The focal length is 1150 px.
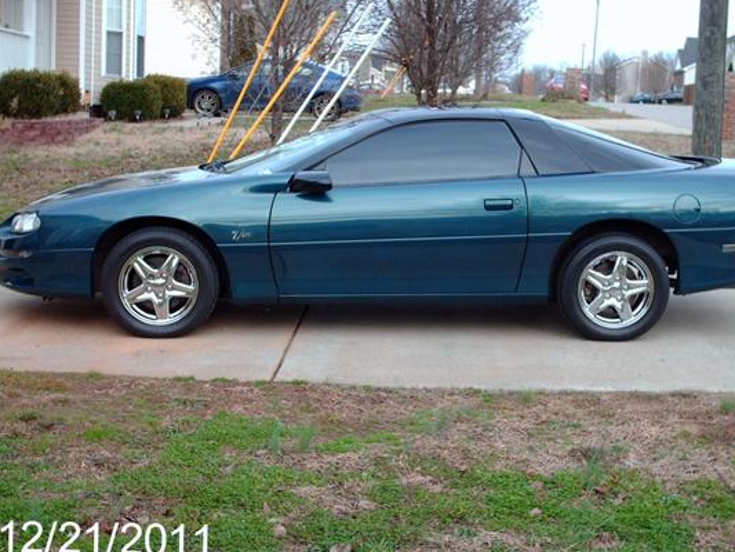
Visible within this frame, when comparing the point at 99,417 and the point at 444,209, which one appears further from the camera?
the point at 444,209

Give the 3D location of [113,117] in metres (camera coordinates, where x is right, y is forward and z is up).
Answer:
(-4.49, 20.46, 2.79)

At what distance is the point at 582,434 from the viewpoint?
17.4 feet

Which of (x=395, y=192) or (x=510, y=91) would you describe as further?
(x=510, y=91)

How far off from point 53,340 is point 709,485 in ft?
13.8

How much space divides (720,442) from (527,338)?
2.21 m

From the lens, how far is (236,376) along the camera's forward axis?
6.36 meters

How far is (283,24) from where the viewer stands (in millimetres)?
12890

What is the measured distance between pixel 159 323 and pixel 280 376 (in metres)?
1.22

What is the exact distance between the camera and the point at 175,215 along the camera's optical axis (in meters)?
7.12

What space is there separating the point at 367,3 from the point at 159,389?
9265 millimetres

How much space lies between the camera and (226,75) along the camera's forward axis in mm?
18190

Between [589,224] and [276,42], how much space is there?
6.68 meters

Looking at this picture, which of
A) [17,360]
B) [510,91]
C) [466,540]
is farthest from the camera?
[510,91]

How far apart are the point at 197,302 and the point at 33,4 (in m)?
15.3

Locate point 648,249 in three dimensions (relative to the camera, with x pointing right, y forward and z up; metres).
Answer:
(1.75, 7.11, 0.17)

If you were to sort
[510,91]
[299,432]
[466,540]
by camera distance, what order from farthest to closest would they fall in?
[510,91] > [299,432] > [466,540]

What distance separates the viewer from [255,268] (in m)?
7.12

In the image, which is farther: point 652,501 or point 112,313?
point 112,313

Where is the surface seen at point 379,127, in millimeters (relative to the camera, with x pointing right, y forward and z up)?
(80, 7390, 953)

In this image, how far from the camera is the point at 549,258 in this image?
7.12 m

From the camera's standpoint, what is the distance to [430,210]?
7074mm

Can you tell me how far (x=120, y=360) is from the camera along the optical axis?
6700 mm
